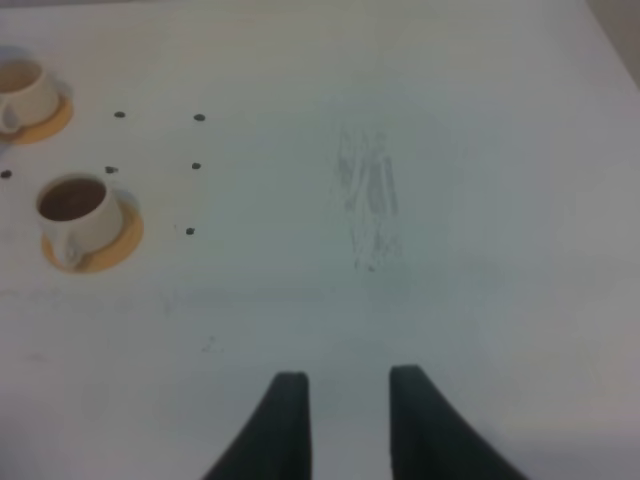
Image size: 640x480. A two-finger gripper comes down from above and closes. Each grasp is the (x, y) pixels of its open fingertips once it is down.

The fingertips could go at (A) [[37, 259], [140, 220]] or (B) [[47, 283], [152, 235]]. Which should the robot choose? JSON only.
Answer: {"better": "A", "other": "slips"}

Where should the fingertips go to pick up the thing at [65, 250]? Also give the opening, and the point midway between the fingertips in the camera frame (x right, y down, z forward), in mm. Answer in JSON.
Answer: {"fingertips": [[33, 246], [134, 204]], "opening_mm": 76, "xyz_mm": [-172, -14, 450]}

